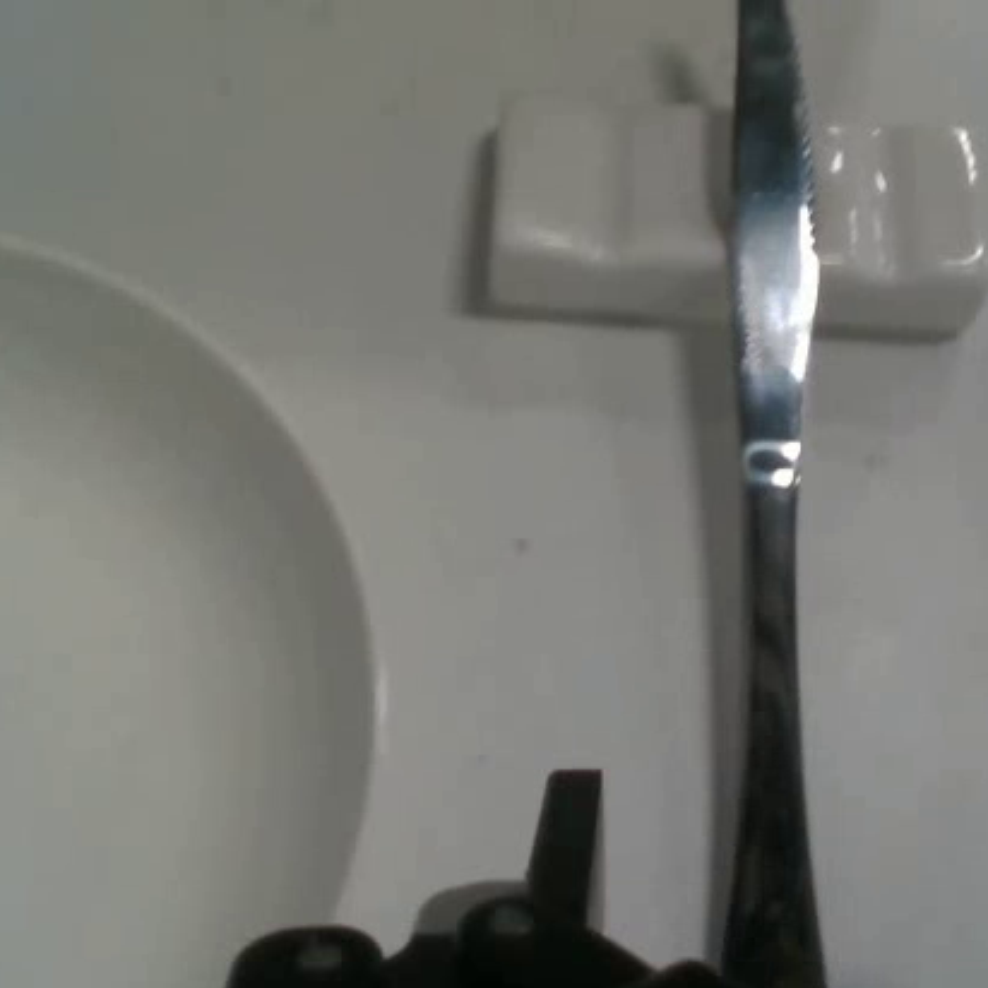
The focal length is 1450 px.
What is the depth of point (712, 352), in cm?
30.4
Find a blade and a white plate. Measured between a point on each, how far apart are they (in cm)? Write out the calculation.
Blade: at (775, 181), depth: about 29.0 cm
White plate: at (128, 695), depth: about 25.9 cm
Offset in the image plane: about 15.4 cm
Depth offset = 29.0 - 25.9 = 3.1 cm
Total distance = sqrt(offset in the image plane^2 + depth offset^2) = sqrt(15.4^2 + 3.1^2) = 15.7 cm
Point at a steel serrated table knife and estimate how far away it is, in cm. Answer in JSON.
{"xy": [775, 960], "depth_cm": 25.9}
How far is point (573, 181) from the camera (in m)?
0.290
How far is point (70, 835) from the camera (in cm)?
25.1
